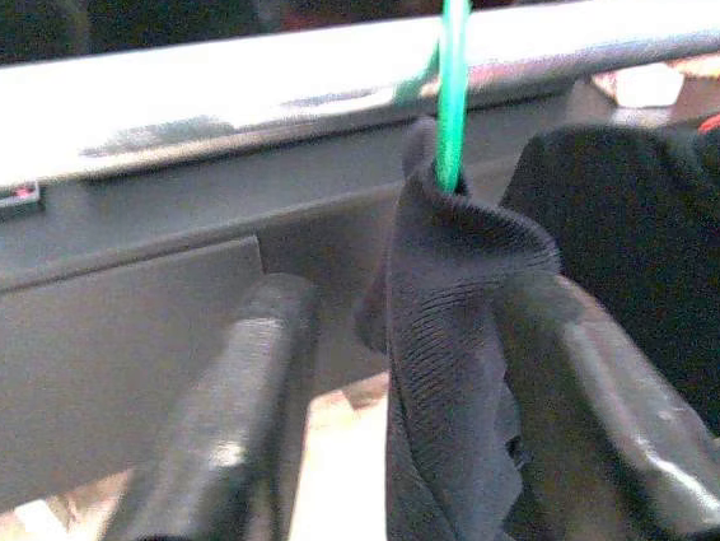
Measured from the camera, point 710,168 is 23 centimeters away.
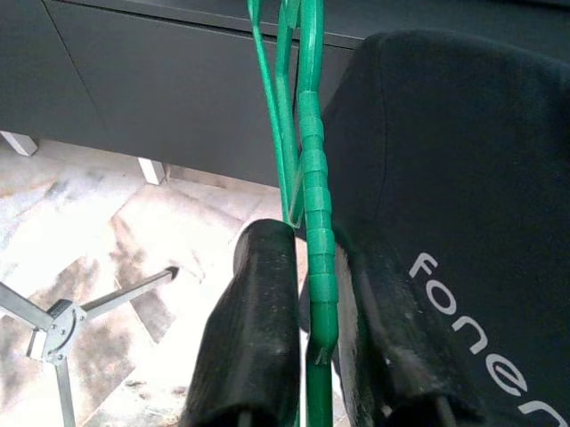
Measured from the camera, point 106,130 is 72 centimeters away.
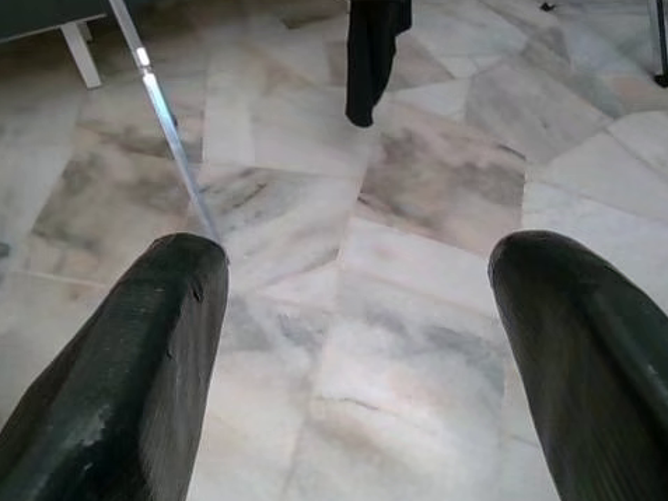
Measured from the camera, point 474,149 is 119 centimeters away.
